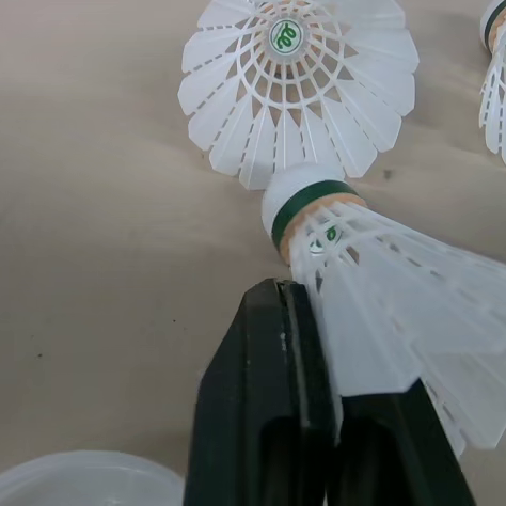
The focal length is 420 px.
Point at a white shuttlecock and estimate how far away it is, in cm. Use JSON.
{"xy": [297, 78], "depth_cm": 13.5}
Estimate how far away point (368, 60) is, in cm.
13.3
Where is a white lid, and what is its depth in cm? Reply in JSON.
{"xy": [297, 177], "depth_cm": 11.6}
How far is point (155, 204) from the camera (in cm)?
11.9
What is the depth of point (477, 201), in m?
0.130
